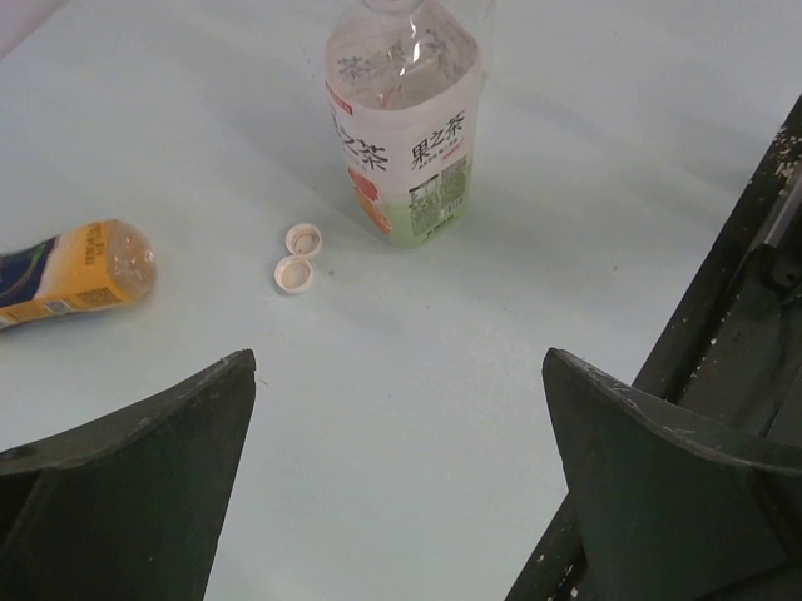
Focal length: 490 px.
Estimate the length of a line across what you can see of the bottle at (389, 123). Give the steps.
True span ≈ 8.7 cm
Edge pixels: (333, 123), (475, 123)
Span in pixels = 475 − 333 = 142 px
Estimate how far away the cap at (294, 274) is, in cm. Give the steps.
True span ≈ 3.2 cm
Edge pixels: (275, 274), (312, 274)
Span in pixels = 312 − 275 = 37 px
Distance = focal length × true span ÷ span in pixels = 490 × 3.2 ÷ 37 = 42.4 cm
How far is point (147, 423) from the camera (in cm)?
9.1
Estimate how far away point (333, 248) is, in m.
0.424
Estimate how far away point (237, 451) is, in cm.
13.5
